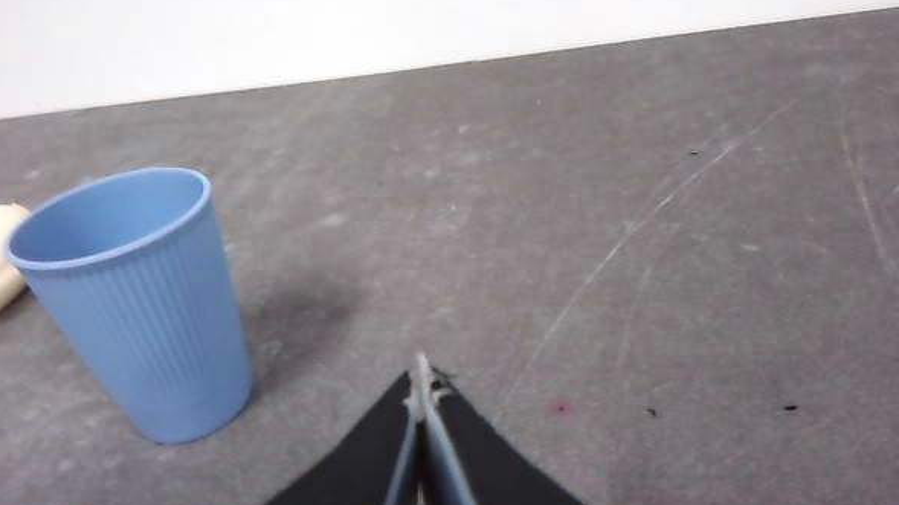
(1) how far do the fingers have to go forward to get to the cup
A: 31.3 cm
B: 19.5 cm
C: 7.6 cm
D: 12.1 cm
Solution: D
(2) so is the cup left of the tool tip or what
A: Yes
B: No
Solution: A
